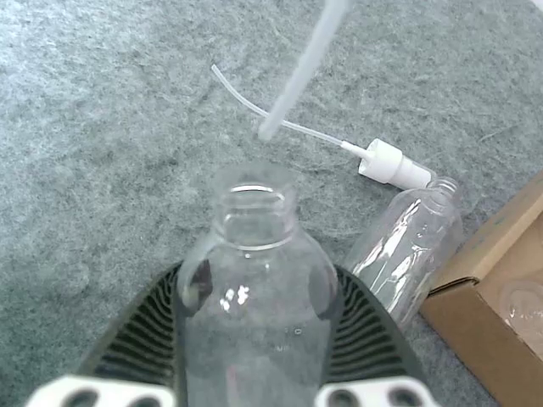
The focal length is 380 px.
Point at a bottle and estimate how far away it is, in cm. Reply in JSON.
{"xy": [396, 259], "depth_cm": 20.9}
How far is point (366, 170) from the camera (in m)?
0.222
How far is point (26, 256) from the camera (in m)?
0.177
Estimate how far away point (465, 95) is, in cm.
28.0
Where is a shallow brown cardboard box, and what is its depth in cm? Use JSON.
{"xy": [502, 253], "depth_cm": 16.4}
